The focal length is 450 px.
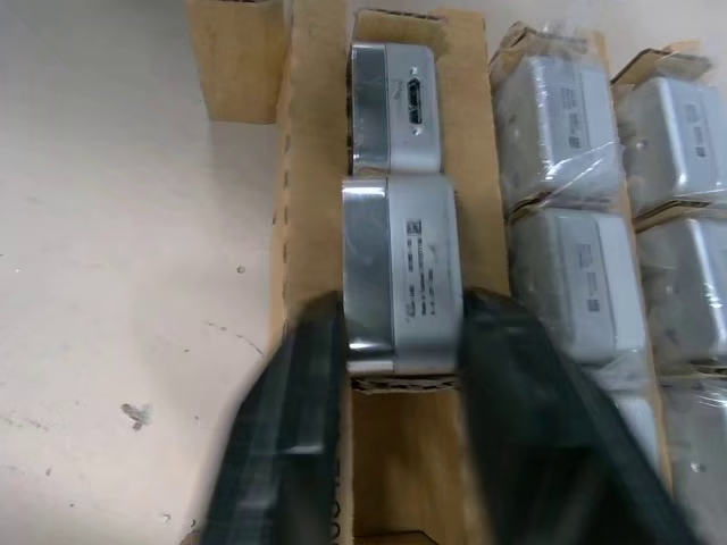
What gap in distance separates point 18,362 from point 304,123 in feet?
0.34

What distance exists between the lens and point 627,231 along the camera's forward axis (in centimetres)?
11.5

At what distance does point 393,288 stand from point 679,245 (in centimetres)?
9.1

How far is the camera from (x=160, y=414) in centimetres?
12.9

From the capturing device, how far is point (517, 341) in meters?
0.07

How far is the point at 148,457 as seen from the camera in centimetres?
12.6

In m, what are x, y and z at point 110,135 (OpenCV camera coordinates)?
(-0.081, -0.045, 0.147)

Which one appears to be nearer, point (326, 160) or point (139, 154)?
point (326, 160)

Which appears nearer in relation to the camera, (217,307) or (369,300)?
(369,300)

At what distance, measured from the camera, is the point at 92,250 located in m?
0.14

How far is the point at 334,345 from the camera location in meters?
0.08

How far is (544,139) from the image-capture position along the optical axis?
0.12 m

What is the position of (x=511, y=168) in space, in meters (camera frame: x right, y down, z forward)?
(0.042, -0.028, 0.122)

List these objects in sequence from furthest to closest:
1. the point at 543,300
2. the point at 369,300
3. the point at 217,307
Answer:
the point at 217,307
the point at 543,300
the point at 369,300

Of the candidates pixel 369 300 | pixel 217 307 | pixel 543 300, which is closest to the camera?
pixel 369 300

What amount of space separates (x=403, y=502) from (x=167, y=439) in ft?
0.23

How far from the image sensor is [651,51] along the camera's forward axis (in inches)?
5.18

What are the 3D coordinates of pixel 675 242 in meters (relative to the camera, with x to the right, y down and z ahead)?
(0.089, -0.008, 0.124)

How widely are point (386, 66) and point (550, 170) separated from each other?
4.9 cm

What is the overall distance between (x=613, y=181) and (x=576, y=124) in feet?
0.06

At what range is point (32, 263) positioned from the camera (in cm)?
13.3

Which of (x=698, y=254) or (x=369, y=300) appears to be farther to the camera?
(x=698, y=254)

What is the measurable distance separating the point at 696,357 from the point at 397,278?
3.49 inches
